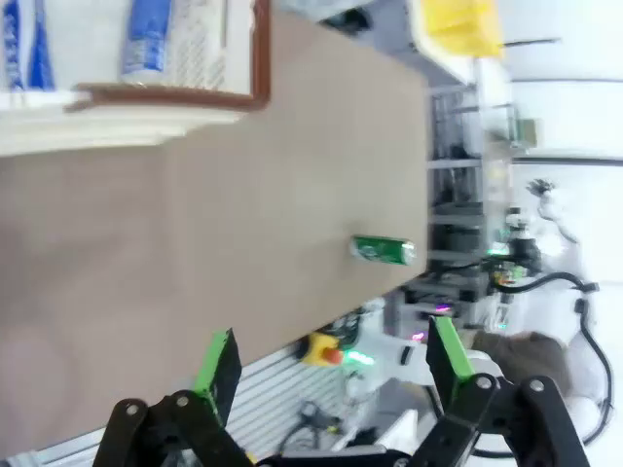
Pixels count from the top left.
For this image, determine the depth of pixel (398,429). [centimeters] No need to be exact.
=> 110 centimeters
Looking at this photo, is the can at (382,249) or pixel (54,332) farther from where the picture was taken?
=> The can at (382,249)
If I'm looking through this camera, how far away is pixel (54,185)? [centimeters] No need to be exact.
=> 31 centimeters
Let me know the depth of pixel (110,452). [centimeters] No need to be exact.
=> 8 centimeters
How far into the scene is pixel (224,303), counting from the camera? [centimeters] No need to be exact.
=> 50 centimeters
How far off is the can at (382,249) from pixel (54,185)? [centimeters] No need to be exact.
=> 56 centimeters
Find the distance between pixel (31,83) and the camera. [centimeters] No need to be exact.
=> 24 centimeters
